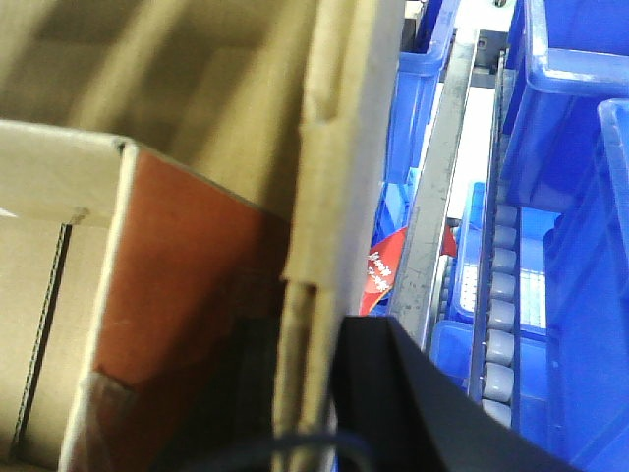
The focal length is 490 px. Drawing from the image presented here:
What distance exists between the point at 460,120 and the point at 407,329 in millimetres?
322

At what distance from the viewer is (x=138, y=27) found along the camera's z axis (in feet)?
1.000

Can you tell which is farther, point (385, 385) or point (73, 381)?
point (73, 381)

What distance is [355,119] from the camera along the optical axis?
0.083 meters

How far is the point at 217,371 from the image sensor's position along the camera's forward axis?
0.289 ft

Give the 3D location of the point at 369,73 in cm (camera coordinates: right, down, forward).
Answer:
(1.0, -2.7, 9.0)

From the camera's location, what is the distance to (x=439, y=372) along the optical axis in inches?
3.39

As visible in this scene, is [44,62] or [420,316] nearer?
[44,62]

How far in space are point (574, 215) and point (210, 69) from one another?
0.367 metres

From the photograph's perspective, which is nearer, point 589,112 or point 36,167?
point 36,167

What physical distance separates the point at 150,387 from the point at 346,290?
0.164ft

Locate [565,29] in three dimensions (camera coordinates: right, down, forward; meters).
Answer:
(0.303, -0.230, 0.593)

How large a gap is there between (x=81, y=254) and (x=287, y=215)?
0.113 m

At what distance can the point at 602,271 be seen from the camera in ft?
1.173

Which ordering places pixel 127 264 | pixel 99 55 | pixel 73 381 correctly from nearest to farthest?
pixel 127 264
pixel 73 381
pixel 99 55

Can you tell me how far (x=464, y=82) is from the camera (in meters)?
0.711

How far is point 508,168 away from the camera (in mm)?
574

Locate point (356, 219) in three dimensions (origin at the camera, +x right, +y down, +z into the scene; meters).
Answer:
(0.009, 0.000, 0.106)

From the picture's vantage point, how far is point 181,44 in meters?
0.301

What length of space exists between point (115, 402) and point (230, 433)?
38 mm

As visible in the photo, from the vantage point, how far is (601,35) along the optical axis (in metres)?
0.595

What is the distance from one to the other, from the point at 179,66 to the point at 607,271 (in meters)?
0.321

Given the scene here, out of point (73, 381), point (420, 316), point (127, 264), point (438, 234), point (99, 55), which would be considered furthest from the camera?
point (438, 234)
